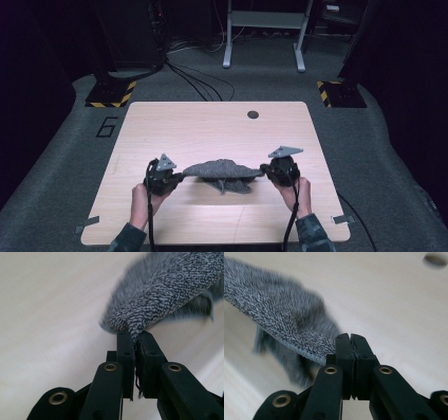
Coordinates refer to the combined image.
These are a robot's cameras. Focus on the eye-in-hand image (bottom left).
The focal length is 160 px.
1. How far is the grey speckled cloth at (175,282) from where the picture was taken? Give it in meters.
I'd say 0.111m.
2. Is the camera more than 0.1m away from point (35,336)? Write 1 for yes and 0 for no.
1
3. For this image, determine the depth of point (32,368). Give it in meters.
Its depth is about 0.201m.
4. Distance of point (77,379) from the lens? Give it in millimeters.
It's roughly 191mm from the lens.
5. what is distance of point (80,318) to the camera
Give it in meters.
That's 0.230m.
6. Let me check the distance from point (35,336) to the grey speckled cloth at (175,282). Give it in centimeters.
Somewhere around 19.1cm.
